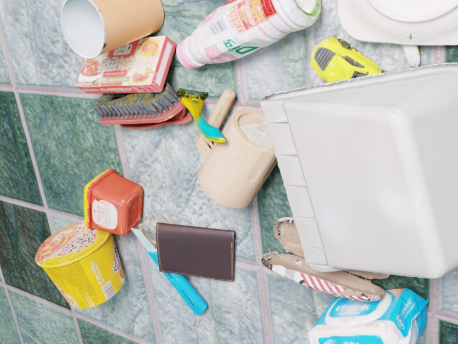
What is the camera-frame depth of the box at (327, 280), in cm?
68.9
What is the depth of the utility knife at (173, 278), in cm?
87.8
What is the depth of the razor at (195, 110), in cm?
68.7
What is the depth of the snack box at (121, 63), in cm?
76.4
